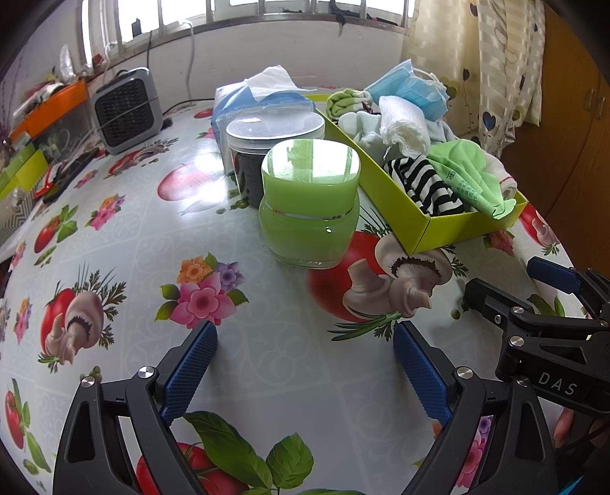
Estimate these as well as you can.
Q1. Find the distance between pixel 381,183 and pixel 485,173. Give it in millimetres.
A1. 105 mm

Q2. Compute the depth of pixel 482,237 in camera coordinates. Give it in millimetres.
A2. 157 mm

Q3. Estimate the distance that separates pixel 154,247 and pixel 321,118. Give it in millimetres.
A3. 153 mm

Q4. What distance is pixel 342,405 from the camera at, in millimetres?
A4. 93 mm

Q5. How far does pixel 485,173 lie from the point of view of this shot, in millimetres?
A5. 148 mm

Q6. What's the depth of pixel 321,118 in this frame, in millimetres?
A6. 145 mm

